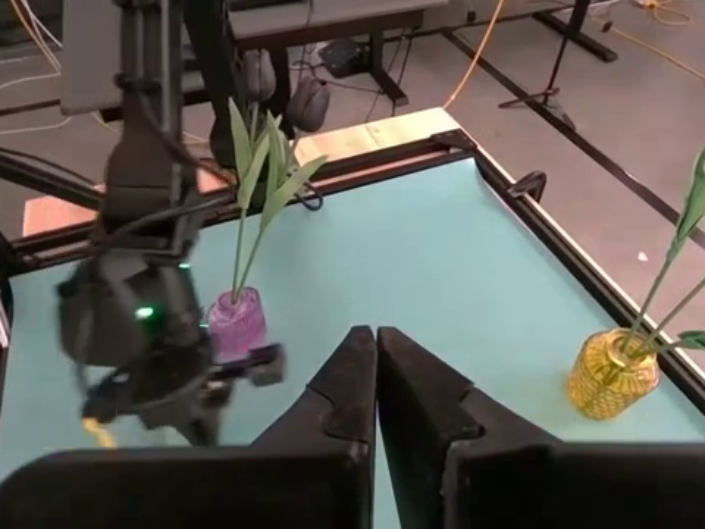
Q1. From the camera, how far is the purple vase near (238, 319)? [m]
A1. 0.535 m.

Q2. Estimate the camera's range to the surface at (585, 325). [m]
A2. 0.605 m.

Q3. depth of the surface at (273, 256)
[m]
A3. 0.682 m.

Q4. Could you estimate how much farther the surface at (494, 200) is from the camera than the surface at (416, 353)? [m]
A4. 0.674 m.

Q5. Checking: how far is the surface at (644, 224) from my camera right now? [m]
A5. 2.007 m.

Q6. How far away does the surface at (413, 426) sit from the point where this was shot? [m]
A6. 0.075 m.

